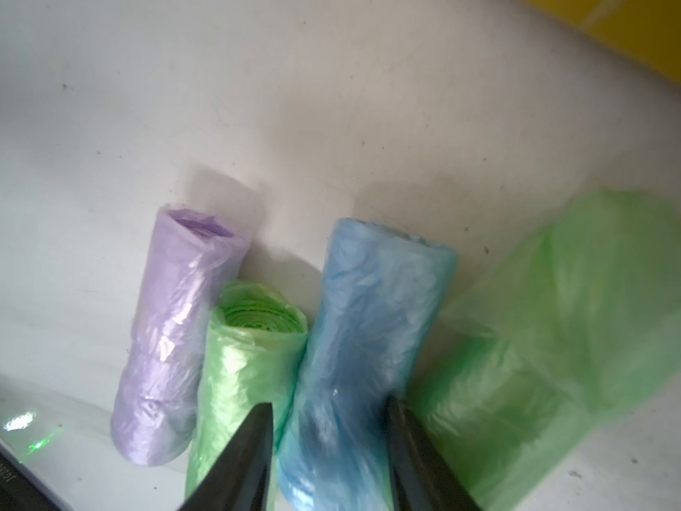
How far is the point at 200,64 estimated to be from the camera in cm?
11.4

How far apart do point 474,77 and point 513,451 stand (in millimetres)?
106

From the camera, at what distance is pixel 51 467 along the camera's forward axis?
178 millimetres

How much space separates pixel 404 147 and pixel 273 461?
120mm

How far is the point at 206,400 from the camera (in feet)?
0.350

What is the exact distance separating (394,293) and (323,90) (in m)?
0.074

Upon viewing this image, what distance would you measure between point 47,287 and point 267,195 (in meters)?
0.143

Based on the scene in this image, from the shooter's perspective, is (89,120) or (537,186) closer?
(537,186)

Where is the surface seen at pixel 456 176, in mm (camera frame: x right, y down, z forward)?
(40, -26, 101)

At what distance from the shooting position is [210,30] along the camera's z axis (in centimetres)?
11.1

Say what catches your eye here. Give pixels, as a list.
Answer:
- looser green roll (571,331)

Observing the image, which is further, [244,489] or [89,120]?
[89,120]

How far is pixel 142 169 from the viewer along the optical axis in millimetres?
127

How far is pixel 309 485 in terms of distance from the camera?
0.098 meters

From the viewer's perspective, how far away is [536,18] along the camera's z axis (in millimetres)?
91

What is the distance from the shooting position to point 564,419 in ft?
0.249

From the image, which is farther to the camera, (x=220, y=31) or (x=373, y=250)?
(x=220, y=31)

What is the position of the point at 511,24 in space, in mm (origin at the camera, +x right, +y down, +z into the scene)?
(54, -68, 92)
